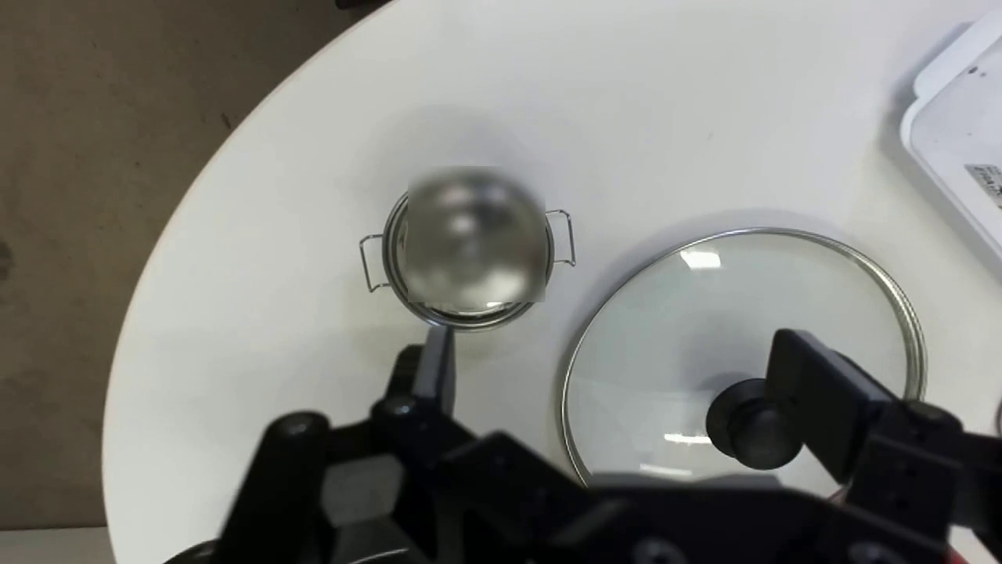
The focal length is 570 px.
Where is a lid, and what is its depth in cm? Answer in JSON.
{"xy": [673, 345], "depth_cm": 38.5}
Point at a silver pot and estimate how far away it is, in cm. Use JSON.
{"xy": [467, 247], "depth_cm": 33.5}
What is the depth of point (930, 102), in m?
0.318
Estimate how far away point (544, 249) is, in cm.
33.5
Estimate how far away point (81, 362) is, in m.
1.226
